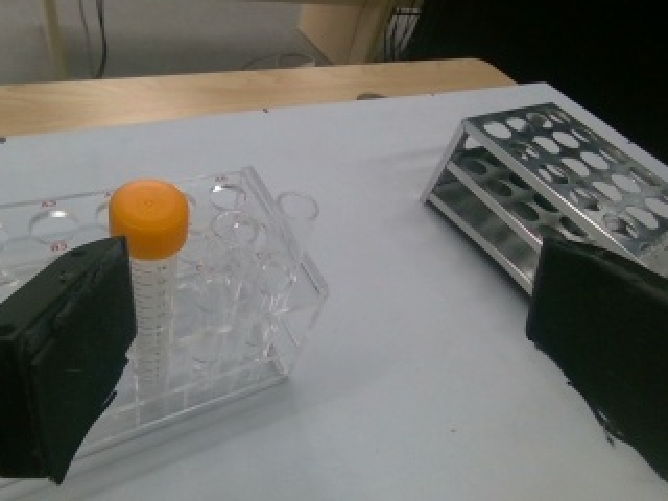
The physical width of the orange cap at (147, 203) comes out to 2.0 centimeters.
